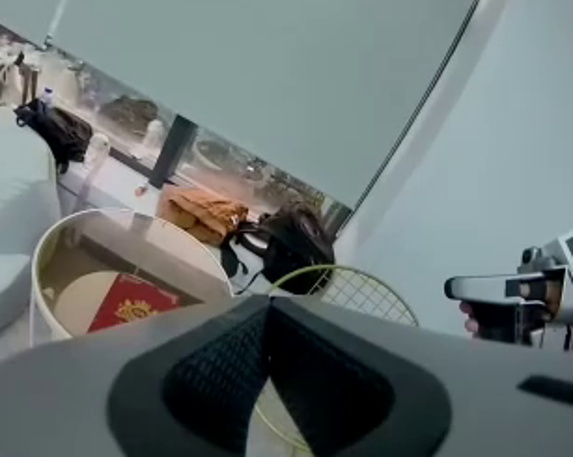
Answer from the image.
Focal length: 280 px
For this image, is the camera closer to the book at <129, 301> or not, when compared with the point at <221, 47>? yes
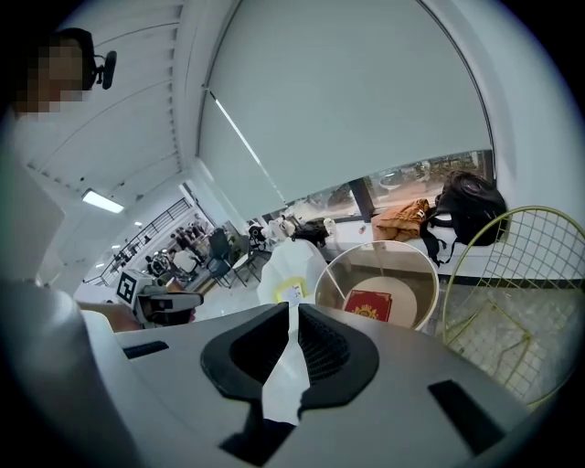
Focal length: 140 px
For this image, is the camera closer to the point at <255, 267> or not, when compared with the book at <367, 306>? no
